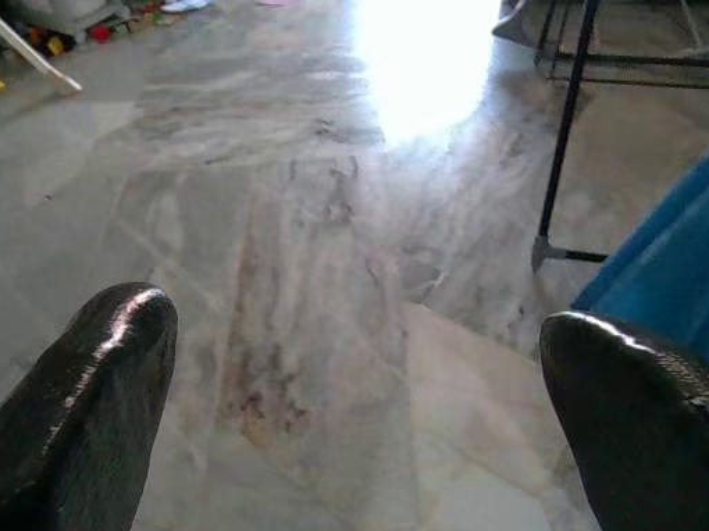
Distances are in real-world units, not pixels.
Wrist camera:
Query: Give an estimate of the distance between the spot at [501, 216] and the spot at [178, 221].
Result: 690 millimetres
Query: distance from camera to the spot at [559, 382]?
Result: 97 millimetres
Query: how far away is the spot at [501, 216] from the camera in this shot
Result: 1206 millimetres
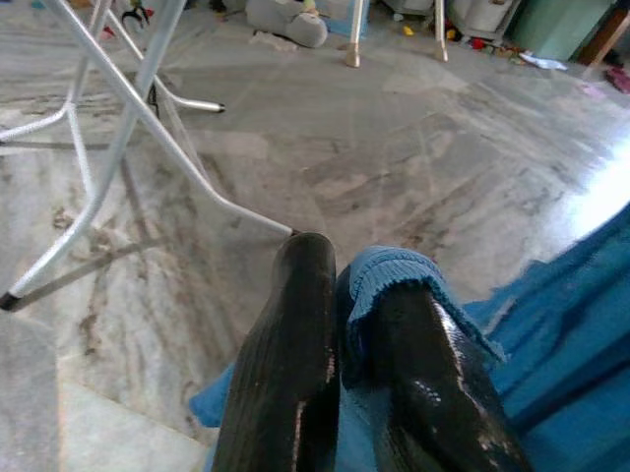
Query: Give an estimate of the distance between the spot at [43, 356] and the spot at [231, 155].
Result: 666 millimetres
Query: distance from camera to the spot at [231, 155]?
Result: 1141 millimetres
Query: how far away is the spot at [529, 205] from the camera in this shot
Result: 1301 millimetres
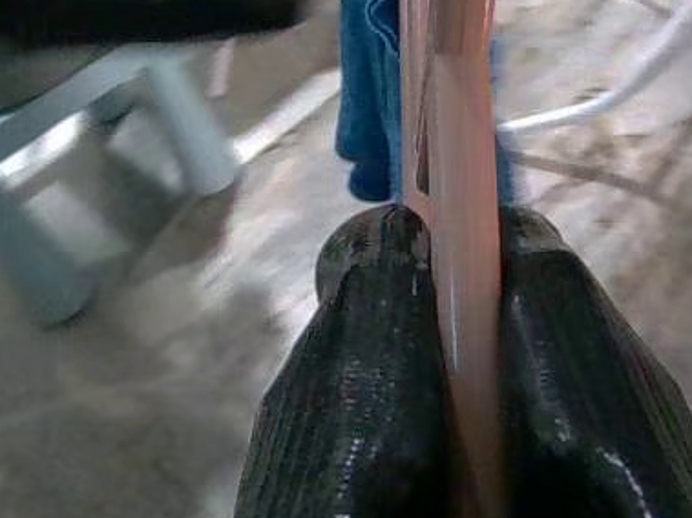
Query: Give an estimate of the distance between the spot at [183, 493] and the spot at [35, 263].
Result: 322 millimetres
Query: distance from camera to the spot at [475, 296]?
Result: 67 millimetres
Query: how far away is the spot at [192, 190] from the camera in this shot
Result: 1067 millimetres
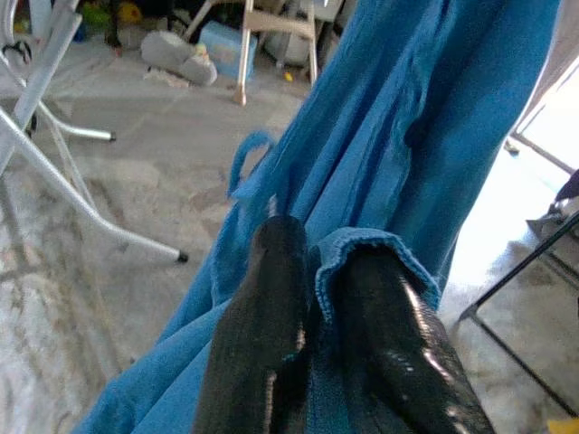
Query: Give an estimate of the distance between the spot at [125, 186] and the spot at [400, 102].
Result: 1128 millimetres
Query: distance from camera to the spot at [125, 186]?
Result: 1097 millimetres
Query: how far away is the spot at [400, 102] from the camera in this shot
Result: 104 millimetres
